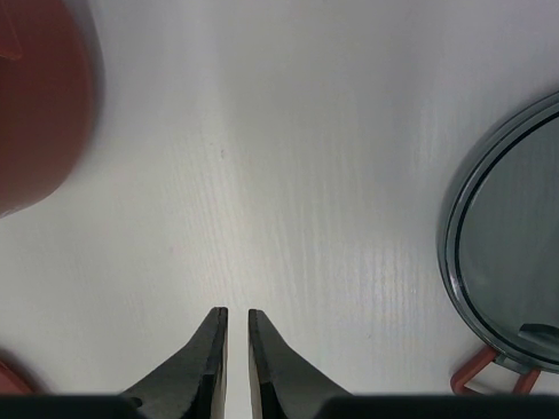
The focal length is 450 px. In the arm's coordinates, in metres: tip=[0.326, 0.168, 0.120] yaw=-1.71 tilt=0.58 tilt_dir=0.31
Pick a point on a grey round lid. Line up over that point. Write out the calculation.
Grey round lid: at (520, 246)
Where the gripper would land: (293, 229)
Error right in the picture ≈ 0.111 m
Error up in the picture ≈ 0.002 m
Picture right, in the arm's axes = (cos(yaw), sin(yaw)) = (cos(-1.71), sin(-1.71)) = (-0.139, -0.990)
Picture up, in the arm's axes = (-sin(yaw), cos(yaw)) = (0.990, -0.139)
Move = error right × picture right + error up × picture up = 0.111 × (-0.139, -0.990) + 0.002 × (0.990, -0.139) = (-0.013, -0.110) m
Goal = tip + move = (0.326, 0.168) + (-0.013, -0.110) = (0.313, 0.058) m
Distance to move = √((-0.013)² + (-0.110)²) = 0.111 m
Already lined up (within 0.02 m)? 0.111 ≥ 0.02, so no
